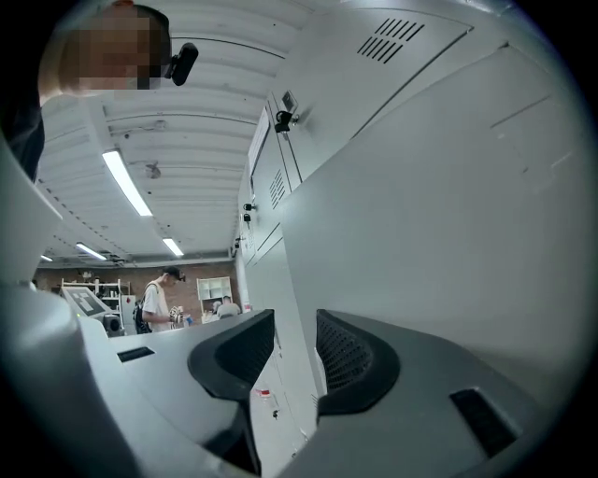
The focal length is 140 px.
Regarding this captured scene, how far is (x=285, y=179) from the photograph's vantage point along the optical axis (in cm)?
24.6

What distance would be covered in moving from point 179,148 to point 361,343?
2105mm

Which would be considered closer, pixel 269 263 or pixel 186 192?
pixel 269 263

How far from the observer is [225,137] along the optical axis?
51.56 inches

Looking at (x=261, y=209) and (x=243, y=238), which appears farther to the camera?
(x=243, y=238)

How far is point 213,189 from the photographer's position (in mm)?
2030

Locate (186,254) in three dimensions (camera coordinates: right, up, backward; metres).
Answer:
(-3.593, -0.481, -4.006)

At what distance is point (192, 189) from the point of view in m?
1.872

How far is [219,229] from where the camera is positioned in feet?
10.714

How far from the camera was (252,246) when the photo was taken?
19.40 inches

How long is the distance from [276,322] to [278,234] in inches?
8.66

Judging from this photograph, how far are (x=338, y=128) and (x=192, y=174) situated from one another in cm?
222.1

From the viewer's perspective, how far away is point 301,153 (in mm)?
196

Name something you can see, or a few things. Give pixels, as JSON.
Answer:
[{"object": "door", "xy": [448, 232]}]

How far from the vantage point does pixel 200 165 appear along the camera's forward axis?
5.034 ft

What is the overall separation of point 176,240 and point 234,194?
7.948 ft

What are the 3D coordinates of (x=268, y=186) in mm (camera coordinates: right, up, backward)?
(-64, 130, -327)

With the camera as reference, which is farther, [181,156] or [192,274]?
[192,274]
